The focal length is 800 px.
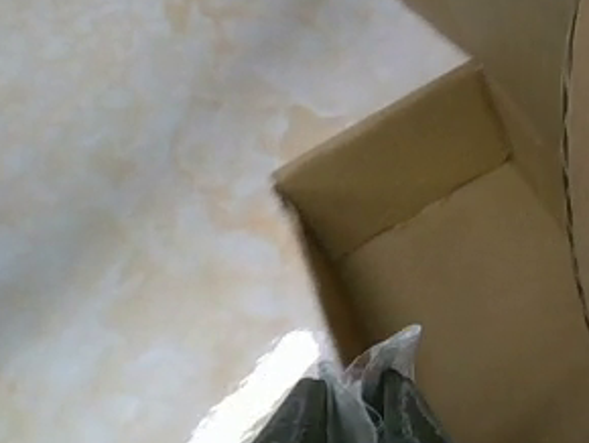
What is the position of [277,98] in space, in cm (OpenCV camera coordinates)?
(-0.7, -5.8, 38.6)

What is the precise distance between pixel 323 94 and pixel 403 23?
51mm

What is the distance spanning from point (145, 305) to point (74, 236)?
5.6 centimetres

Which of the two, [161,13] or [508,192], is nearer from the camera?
[508,192]

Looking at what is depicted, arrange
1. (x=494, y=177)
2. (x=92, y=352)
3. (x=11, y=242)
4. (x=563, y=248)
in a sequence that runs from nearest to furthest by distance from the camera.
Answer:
1. (x=563, y=248)
2. (x=494, y=177)
3. (x=92, y=352)
4. (x=11, y=242)

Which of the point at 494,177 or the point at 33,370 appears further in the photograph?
the point at 33,370

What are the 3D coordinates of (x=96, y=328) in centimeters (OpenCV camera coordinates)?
(-8.7, 4.8, 36.1)

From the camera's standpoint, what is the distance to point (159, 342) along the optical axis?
0.348 m

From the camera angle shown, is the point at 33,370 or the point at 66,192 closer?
the point at 33,370

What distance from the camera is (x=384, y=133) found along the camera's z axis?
0.305 meters

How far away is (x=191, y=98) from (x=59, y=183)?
0.251ft

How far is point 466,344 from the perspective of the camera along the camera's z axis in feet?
0.990

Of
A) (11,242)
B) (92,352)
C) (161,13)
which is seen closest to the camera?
(92,352)

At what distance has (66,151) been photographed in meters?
0.411

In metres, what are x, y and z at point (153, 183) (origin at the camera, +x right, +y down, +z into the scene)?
(-0.065, -0.017, 0.386)

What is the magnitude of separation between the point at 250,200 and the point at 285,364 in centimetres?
8.0

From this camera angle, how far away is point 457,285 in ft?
1.028

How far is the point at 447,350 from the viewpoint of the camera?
0.303 metres

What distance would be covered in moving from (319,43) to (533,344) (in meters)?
0.182

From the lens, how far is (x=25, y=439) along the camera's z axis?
347 millimetres

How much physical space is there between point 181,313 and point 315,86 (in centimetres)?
12.3

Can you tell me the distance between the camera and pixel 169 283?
1.179 feet

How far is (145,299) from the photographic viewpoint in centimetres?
36.0
